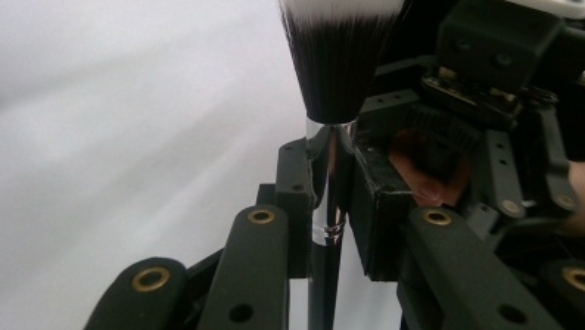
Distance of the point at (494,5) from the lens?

~5.7 in

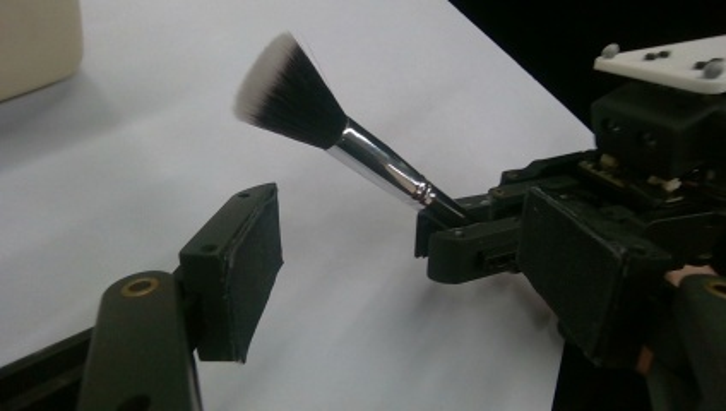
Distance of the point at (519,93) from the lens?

~15.9 in

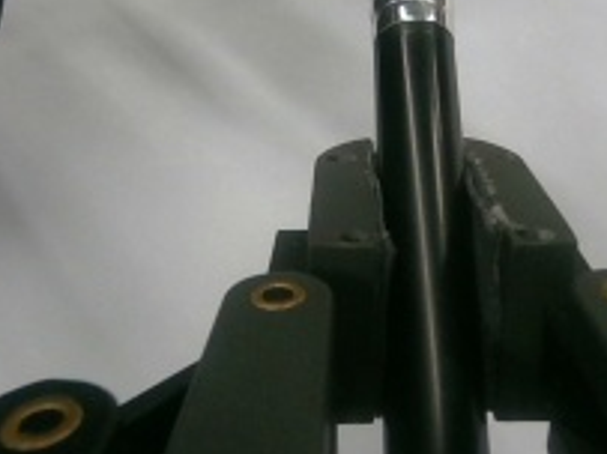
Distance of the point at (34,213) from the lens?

~9.4 in

